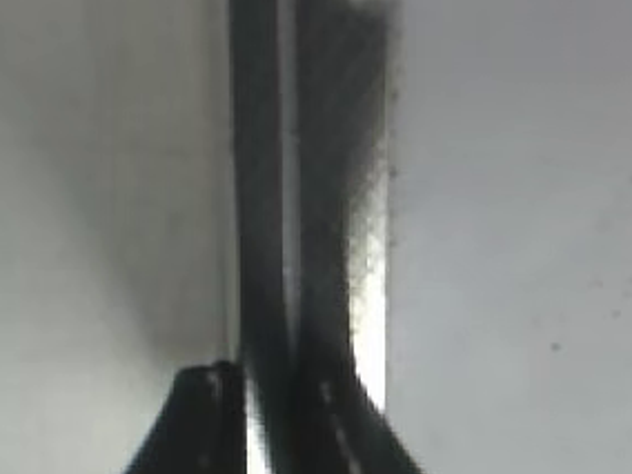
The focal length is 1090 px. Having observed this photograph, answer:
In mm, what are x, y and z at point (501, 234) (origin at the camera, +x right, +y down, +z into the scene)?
(20, 0, 121)

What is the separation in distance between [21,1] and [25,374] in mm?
44

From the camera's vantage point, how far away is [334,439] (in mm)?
100

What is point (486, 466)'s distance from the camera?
0.440ft

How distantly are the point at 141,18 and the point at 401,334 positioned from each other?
0.046m

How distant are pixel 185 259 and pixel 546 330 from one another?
0.137ft

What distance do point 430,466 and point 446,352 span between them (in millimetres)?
15

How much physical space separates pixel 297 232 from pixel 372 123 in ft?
0.047

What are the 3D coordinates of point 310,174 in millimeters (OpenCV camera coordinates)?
(-1, -7, 115)

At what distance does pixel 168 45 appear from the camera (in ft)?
0.358

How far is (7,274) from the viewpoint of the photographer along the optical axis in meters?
0.119

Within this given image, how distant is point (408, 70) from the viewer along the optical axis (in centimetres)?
11.3

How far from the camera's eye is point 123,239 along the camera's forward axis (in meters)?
0.118

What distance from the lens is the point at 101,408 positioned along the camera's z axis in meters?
0.127

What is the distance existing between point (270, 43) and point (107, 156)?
21 millimetres

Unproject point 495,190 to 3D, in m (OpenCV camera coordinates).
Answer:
(0.019, -0.005, 0.119)

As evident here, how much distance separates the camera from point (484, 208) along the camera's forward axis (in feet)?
0.393

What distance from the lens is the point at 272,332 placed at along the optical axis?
4.76 inches
